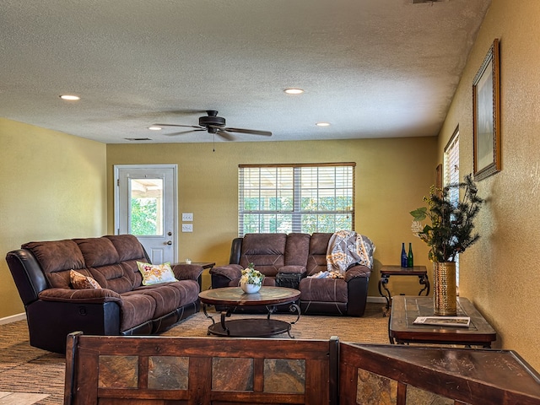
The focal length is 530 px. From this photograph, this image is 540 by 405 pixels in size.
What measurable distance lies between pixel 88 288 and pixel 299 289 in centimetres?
260

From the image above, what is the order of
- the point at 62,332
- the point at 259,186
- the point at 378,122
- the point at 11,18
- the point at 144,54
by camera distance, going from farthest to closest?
the point at 259,186
the point at 378,122
the point at 62,332
the point at 144,54
the point at 11,18

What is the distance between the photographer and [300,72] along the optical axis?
4016mm

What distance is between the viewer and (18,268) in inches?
182

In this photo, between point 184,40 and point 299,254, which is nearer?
point 184,40

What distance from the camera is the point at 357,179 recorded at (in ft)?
24.5

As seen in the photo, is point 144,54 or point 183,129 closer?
point 144,54

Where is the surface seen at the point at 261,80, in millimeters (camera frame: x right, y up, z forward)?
(-71, 977, 4246)

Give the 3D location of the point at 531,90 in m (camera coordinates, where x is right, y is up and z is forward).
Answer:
(0.88, 0.38, 1.79)

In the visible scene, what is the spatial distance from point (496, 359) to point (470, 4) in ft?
5.99

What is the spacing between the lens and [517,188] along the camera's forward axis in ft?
6.59

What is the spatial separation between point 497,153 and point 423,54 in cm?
147

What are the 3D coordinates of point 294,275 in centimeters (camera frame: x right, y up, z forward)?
(30, -90, 655)

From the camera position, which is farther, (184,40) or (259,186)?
(259,186)

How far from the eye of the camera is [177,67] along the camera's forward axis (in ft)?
12.7

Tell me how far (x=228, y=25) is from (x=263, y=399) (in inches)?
87.7

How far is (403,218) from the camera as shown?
731 cm

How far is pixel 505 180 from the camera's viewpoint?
2.23 metres

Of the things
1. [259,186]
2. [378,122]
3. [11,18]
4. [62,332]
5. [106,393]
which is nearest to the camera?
[106,393]

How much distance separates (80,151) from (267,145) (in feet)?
8.74

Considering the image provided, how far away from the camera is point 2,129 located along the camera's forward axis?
599 centimetres

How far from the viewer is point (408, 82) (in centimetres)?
431

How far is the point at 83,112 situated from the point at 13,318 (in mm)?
2560
